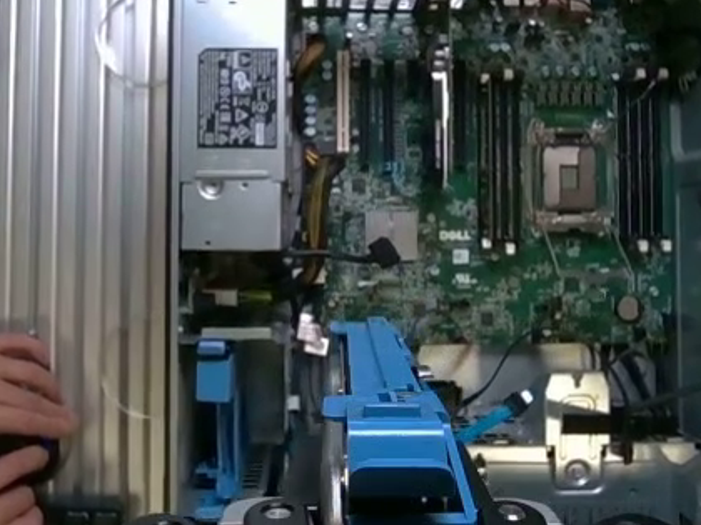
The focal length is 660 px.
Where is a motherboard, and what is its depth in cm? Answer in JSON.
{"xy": [499, 134], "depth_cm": 56.5}
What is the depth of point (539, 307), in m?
0.565
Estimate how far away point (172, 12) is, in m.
0.418
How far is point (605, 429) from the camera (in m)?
0.475
